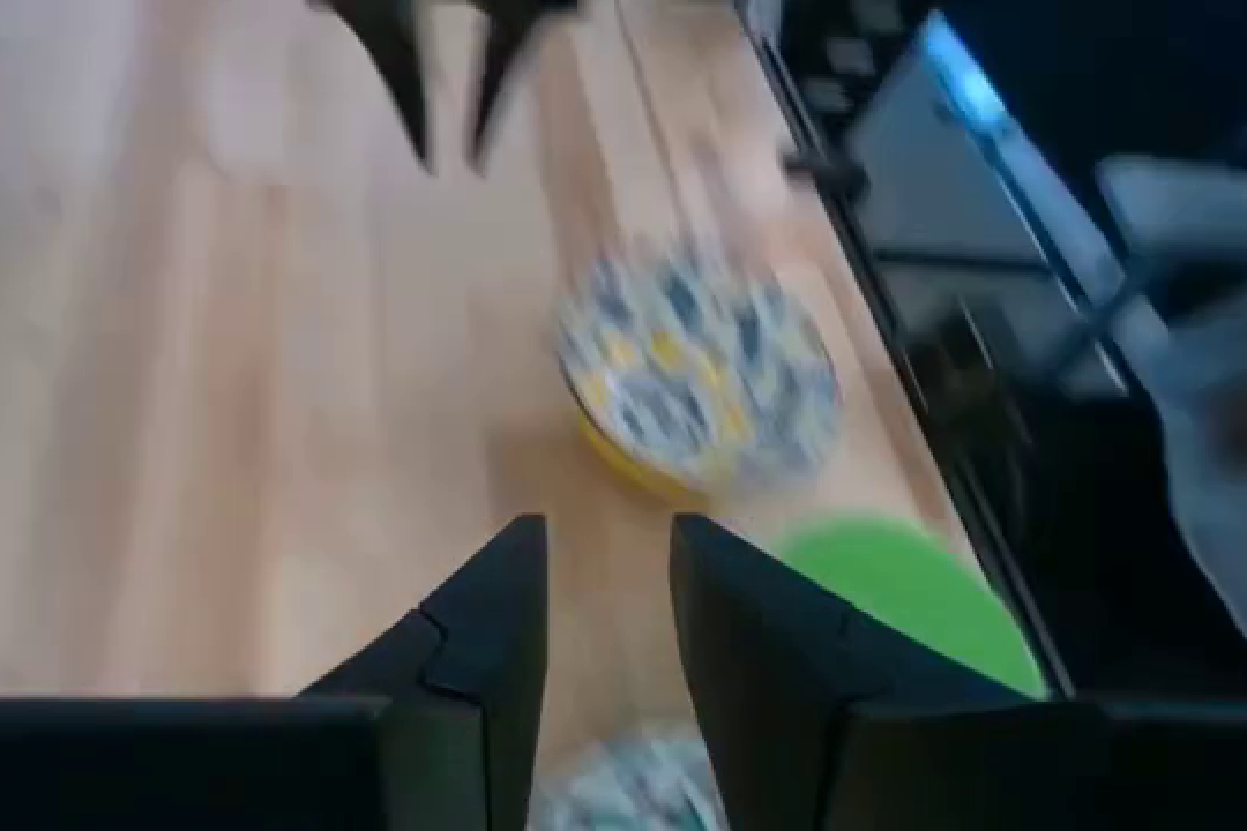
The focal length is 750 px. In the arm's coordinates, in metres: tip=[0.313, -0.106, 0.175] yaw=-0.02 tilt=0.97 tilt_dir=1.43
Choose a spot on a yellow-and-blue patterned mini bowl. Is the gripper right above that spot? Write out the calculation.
Yellow-and-blue patterned mini bowl: at (696, 368)
Where the gripper would land: (480, 780)
Offset right in the image ≈ 0.090 m
Offset up in the image ≈ 0.180 m
Image right, in the arm's axes = (cos(yaw), sin(yaw)) = (cos(-0.02), sin(-0.02)) = (1.000, -0.020)
Image up, in the arm's axes = (-sin(yaw), cos(yaw)) = (0.020, 1.000)
Move = offset right × image right + offset up × image up = 0.090 × (1.000, -0.020) + 0.180 × (0.020, 1.000) = (0.094, 0.178) m
New position = tip + move = (0.313, -0.106) + (0.094, 0.178) = (0.407, 0.072) m
Distance to move = √(0.094² + 0.178²) = 0.201 m
Lined up (within 0.02 m)? 0.201 ≥ 0.02, so no
